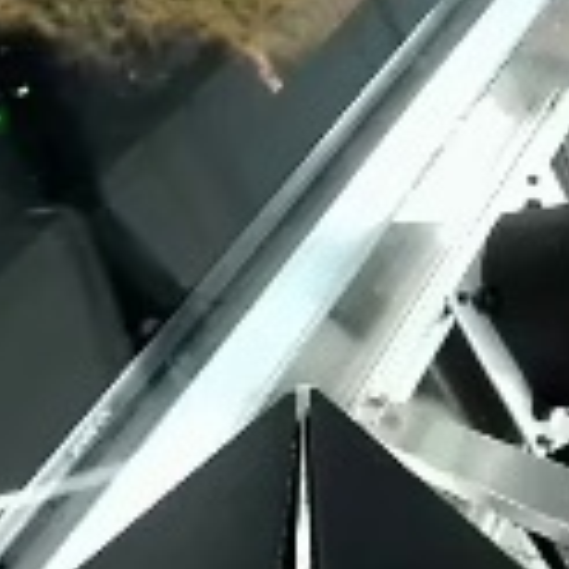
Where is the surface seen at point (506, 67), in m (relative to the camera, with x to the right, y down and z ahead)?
(0.160, -0.157, 0.795)

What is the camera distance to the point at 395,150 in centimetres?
69.0

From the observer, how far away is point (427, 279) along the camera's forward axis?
691 mm

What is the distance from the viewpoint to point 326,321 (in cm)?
63.2

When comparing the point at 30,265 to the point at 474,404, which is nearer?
the point at 30,265

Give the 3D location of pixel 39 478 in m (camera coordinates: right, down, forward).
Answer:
(-0.108, 0.086, 0.494)

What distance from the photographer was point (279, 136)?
0.619 meters

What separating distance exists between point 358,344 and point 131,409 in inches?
6.57

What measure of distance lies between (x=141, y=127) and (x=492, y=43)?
13.23 inches

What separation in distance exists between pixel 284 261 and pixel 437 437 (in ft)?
0.412

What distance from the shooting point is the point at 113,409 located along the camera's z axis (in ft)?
1.726

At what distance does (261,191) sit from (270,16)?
0.330 feet

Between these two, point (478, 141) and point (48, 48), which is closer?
point (48, 48)

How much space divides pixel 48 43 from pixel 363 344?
0.847 feet

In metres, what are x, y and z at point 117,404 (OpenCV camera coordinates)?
(-0.079, 0.057, 0.528)

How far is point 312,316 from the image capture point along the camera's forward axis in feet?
2.037

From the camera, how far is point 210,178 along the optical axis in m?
0.578

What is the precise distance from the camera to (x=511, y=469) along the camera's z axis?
0.535 meters

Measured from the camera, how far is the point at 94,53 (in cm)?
52.5

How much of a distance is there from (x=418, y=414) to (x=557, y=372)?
146 millimetres
